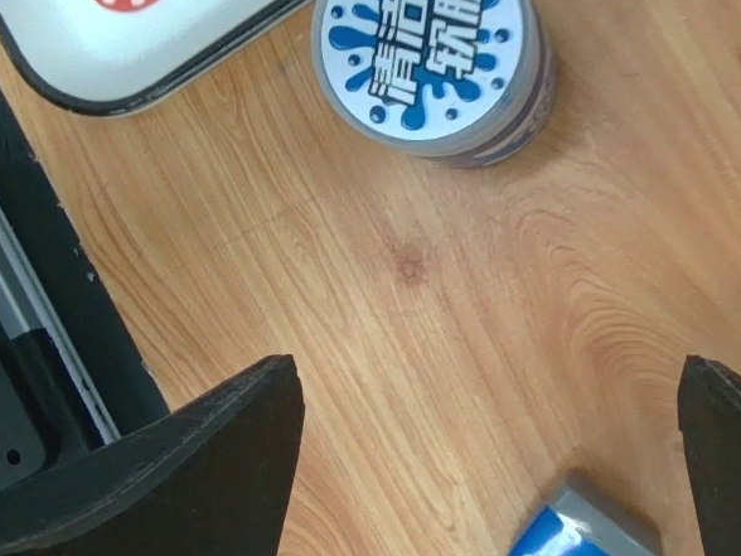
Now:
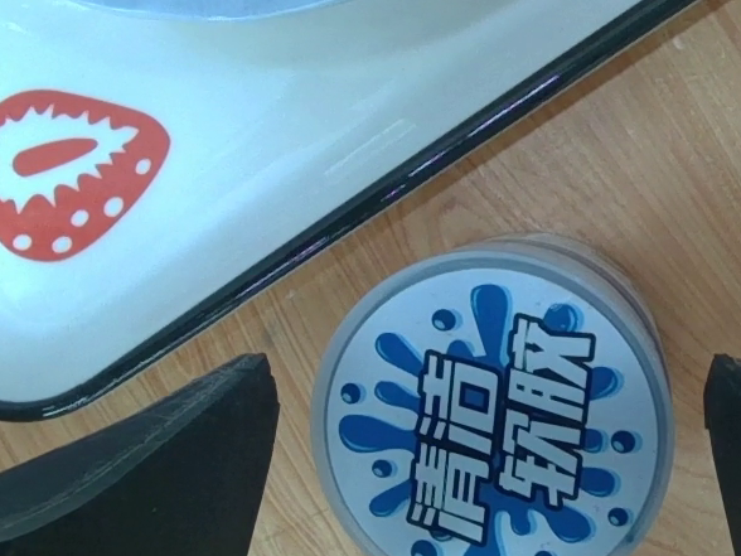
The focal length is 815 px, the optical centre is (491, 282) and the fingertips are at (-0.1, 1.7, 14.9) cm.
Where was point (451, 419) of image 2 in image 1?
[398, 26]
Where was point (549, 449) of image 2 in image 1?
[457, 43]
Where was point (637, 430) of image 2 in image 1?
[510, 28]
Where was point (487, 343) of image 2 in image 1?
out of view
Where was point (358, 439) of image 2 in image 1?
[340, 41]
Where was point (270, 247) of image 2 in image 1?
out of view
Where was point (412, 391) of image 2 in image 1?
[375, 9]
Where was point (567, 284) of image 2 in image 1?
out of view
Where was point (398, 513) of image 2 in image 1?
[363, 88]
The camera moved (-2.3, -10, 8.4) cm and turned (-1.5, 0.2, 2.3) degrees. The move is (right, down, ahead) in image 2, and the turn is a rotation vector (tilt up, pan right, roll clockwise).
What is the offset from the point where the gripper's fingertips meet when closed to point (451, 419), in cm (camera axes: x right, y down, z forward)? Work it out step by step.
Same point in image 1: (398, 26)
Lens distortion: small
Without the rotation = (398, 26) rotated by (1.5, -0.2, -2.3) degrees = (384, 6)
Shift in y = 6 - 419 = -413 px
Pixels from centre = 6 - 282 = -276 px
Depth = (focal length * move down - pixels from centre * move ahead) / shift = (815 * (-10) - (-276) * 8.4) / (-413) = (-8150 - (-2318.4)) / (-413) = -5831.6 / (-413) = 14.1 cm
Right of the camera = (x - centre x) * depth / focal length = (451 - 491) * 14.1 / 815 = -0.7 cm
Down from the camera = (y - centre y) * depth / focal length = (419 - 282) * 14.1 / 815 = 2.4 cm
From the fingertips = (right, down, depth) - fingertips = (-0.7, 2.4, 14.1) - (-0.1, 1.7, 14.9) = (-0.6, 0.7, -0.8) cm
Would closing now pinch that exact spot? yes
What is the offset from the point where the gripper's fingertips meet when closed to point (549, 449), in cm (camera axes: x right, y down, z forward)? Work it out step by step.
Same point in image 1: (457, 43)
Lens distortion: small
Without the rotation = (457, 43) rotated by (1.5, -0.2, -2.3) degrees = (444, 21)
Shift in y = 21 - 449 = -428 px
Pixels from centre = 21 - 282 = -261 px
Depth = (focal length * move down - pixels from centre * move ahead) / shift = (815 * (-10) - (-261) * 8.4) / (-428) = (-8150 - (-2192.4)) / (-428) = -5957.6 / (-428) = 13.9 cm
Right of the camera = (x - centre x) * depth / focal length = (549 - 491) * 13.9 / 815 = 1.0 cm
Down from the camera = (y - centre y) * depth / focal length = (449 - 282) * 13.9 / 815 = 2.8 cm
From the fingertips = (right, down, depth) - fingertips = (1.0, 2.8, 13.9) - (-0.1, 1.7, 14.9) = (1.1, 1.1, -1.0) cm
Would closing now pinch that exact spot? yes
